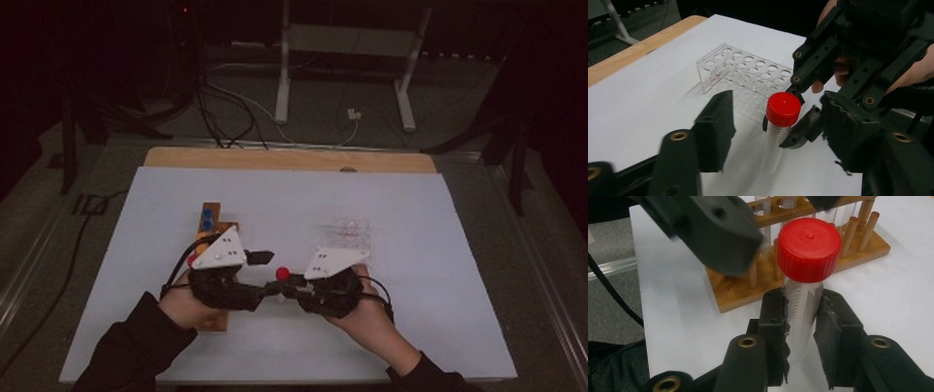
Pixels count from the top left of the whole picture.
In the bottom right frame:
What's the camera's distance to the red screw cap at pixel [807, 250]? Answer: 5.5 cm.
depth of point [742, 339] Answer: 7.2 cm.
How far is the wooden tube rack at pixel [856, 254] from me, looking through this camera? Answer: 28.3 cm.
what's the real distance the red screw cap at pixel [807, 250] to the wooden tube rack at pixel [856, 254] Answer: 25.9 cm.
